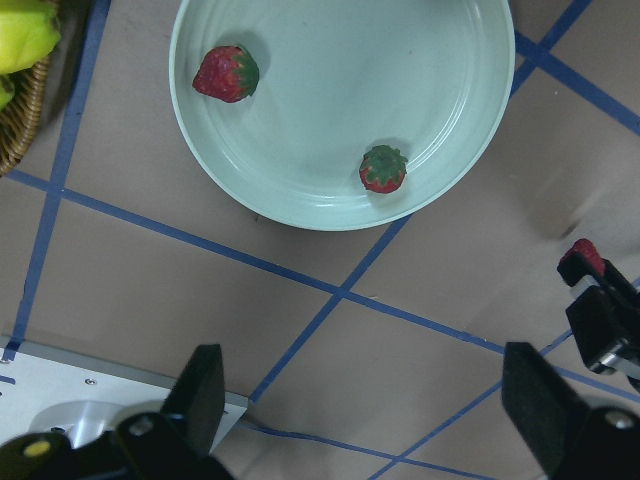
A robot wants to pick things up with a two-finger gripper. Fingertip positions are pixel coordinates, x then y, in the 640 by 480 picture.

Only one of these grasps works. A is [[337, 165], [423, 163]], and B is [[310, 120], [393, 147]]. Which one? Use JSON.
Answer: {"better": "A", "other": "finger_hits_object"}

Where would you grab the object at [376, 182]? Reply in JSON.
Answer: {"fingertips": [[343, 175], [420, 150]]}

